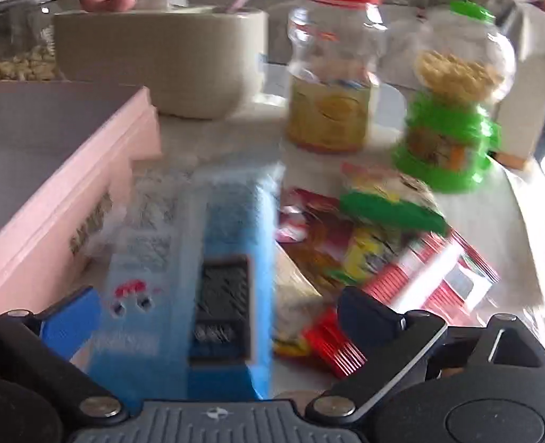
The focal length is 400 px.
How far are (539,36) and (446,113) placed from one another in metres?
1.24

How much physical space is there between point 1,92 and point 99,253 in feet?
0.66

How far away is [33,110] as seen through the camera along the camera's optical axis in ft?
0.95

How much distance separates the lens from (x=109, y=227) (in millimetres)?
239

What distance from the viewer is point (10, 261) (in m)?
0.15

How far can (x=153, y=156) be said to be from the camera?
28.7cm

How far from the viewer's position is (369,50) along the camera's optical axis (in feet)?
0.95

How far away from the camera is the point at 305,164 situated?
322mm

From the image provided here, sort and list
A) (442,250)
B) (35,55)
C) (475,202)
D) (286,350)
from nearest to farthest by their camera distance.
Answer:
(286,350) < (442,250) < (475,202) < (35,55)

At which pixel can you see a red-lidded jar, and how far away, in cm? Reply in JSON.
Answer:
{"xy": [334, 65], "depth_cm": 29.9}

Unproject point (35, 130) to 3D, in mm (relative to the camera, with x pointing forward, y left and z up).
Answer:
(300, 209, 80)

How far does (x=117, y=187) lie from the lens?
243 millimetres

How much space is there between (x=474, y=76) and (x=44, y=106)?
349mm

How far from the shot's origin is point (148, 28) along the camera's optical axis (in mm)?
314

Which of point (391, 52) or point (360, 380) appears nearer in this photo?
point (360, 380)

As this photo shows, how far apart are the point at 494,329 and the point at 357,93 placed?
259 millimetres

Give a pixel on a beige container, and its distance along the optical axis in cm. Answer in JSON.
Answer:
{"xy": [164, 60], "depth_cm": 32.9}

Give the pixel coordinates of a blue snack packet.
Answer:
(190, 262)

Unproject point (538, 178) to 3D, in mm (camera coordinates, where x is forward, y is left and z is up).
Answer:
(1393, -1132, 158)

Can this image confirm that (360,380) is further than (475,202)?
No

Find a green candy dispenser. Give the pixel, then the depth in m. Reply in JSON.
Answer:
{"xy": [452, 102], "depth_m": 0.283}
